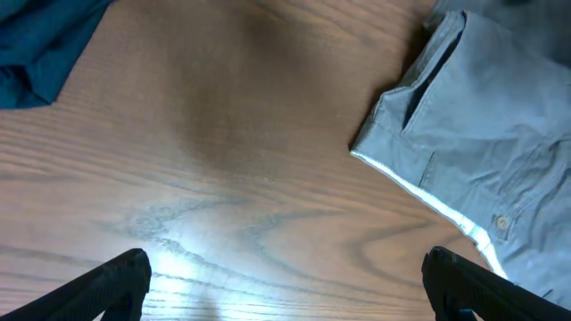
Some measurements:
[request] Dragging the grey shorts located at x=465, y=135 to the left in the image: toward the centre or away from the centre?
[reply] Toward the centre
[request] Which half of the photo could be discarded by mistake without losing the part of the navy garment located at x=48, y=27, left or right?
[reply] Right
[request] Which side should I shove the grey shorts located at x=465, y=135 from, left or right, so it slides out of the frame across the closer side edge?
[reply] Left
